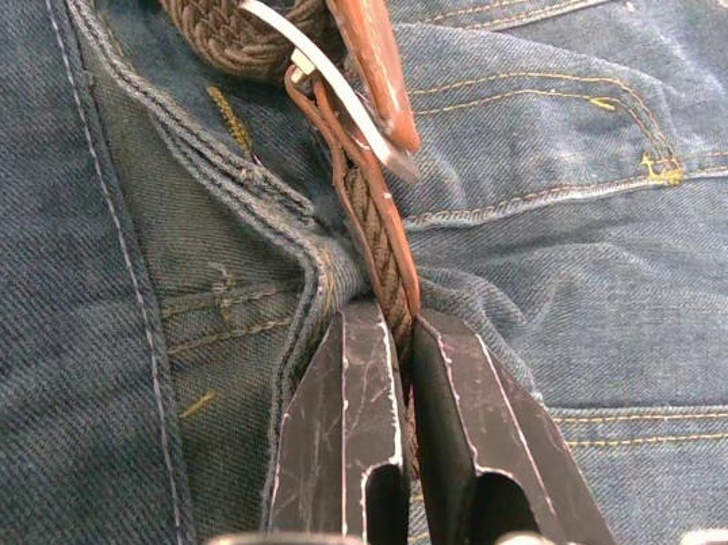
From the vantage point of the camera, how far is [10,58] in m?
0.11

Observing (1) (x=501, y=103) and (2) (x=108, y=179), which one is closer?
(2) (x=108, y=179)

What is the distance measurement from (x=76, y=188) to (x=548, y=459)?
0.10m

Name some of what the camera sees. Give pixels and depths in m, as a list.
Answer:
- buckle (333,77): 0.088 m

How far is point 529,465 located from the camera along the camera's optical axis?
0.201 feet

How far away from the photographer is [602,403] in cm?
14.5

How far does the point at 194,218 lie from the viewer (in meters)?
0.11

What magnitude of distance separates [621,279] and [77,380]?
5.62 inches

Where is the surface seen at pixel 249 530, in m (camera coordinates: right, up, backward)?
(-0.021, -0.047, -0.097)

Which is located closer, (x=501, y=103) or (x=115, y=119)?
(x=115, y=119)

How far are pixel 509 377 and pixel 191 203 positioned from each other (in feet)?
0.24

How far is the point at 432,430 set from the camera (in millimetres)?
72

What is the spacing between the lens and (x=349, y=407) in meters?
0.07

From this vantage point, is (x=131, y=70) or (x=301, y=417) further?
(x=131, y=70)

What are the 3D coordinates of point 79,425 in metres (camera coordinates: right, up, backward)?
(-0.049, -0.026, -0.092)

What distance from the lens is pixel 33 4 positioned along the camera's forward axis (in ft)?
0.39

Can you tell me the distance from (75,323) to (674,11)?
24.6cm

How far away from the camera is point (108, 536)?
3.50 inches
